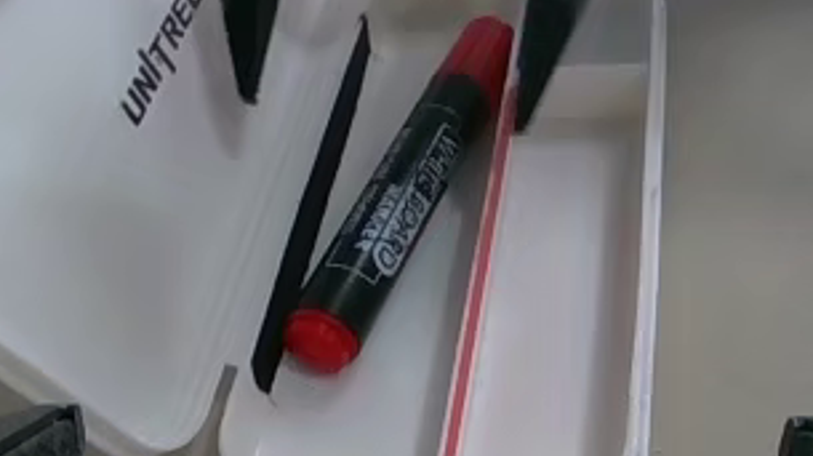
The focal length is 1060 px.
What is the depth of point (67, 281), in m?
0.206
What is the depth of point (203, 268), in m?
0.239
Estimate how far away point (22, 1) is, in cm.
21.5
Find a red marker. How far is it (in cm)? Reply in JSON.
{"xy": [347, 292], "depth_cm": 23.7}
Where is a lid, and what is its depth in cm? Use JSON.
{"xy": [57, 180], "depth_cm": 21.2}
